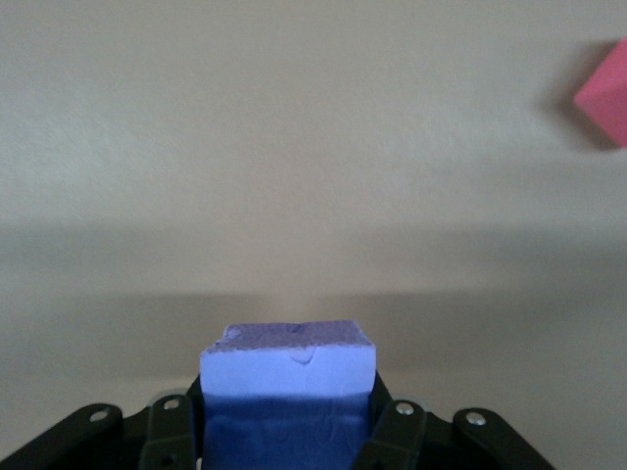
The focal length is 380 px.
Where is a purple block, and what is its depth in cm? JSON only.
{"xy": [286, 386], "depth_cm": 12.4}
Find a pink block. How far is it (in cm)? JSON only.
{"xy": [602, 98], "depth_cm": 26.8}
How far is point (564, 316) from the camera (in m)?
0.31
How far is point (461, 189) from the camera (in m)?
0.29
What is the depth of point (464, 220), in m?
0.29
